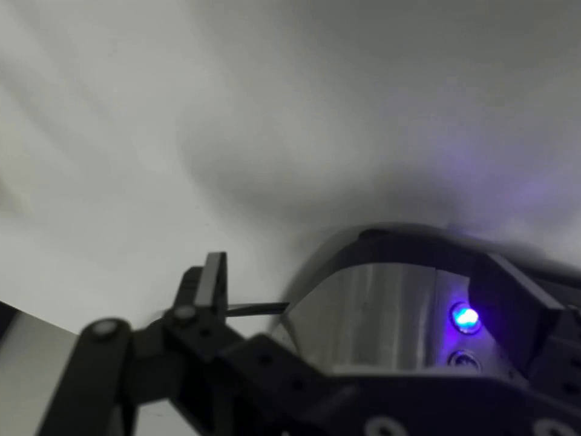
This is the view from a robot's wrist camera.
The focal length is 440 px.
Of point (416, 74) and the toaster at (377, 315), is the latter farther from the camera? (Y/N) Y
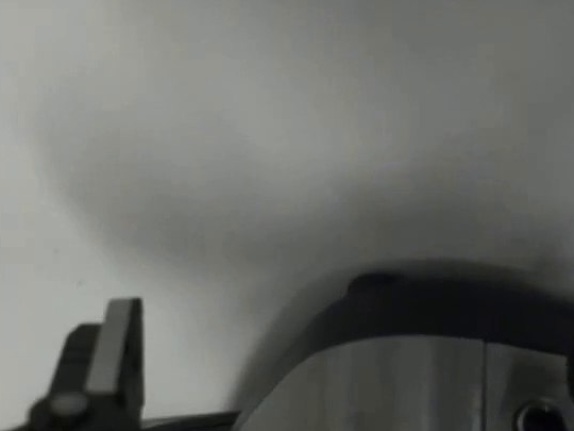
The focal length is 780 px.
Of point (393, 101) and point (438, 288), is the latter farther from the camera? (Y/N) Y
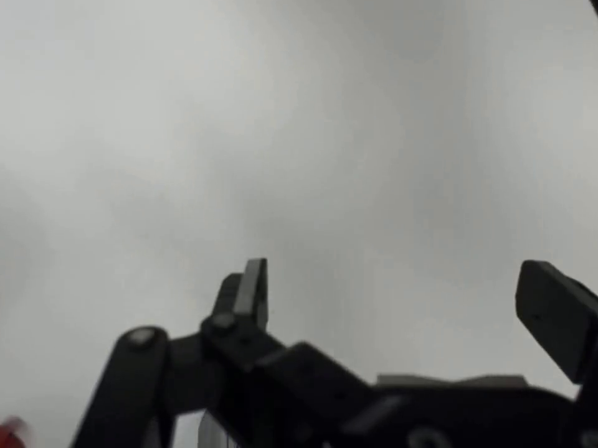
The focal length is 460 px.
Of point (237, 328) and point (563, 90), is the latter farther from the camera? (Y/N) Y
